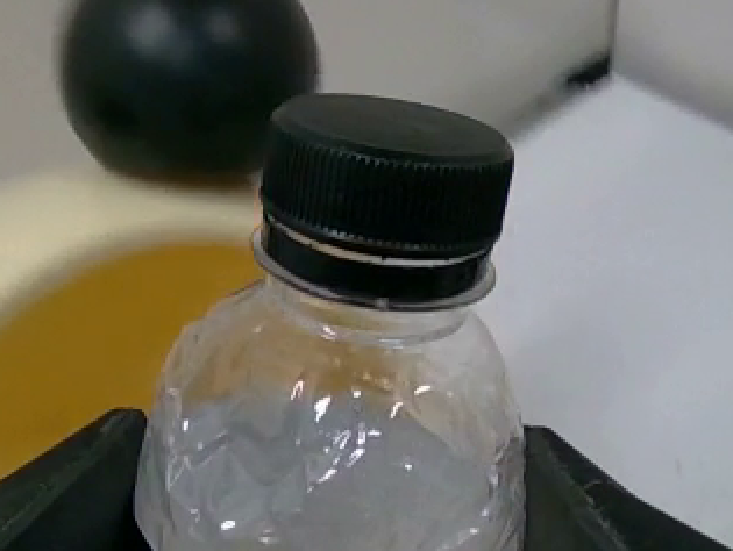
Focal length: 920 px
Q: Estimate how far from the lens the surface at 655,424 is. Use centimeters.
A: 57.3cm
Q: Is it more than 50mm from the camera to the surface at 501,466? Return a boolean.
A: true
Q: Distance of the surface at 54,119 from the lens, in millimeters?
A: 552mm
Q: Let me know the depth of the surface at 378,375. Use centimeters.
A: 11.4cm
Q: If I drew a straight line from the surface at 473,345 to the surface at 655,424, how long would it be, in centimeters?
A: 48.6cm
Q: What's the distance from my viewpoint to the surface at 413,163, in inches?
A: 4.0in
